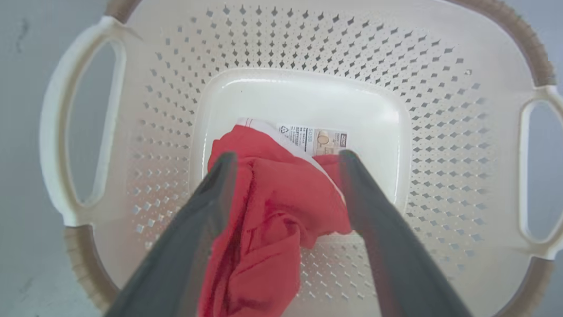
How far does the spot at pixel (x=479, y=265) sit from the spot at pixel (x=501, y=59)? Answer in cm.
16.2 centimetres
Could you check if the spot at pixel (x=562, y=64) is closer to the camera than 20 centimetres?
No
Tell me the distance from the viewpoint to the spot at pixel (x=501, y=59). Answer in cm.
18.6 centimetres
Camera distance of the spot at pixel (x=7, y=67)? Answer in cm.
28.5 centimetres
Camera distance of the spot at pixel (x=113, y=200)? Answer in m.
0.161 metres
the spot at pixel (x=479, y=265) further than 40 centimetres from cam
No
